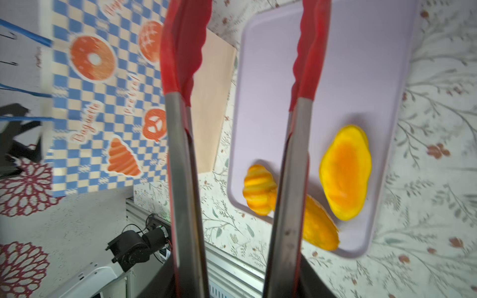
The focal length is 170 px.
<question>How far in front of the end effector tip, along its axis, is the orange triangle loaf? (Unit: millimeters)</question>
<answer>163</answer>
<question>Am I, at my fingertips, closer than 200mm to the tray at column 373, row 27? Answer yes or no.</question>
<answer>No</answer>
<question>What lateral offset do the fingertips have to make up to be aligned with the orange triangle loaf? (Unit: millimeters)</question>
<answer>177 left</answer>
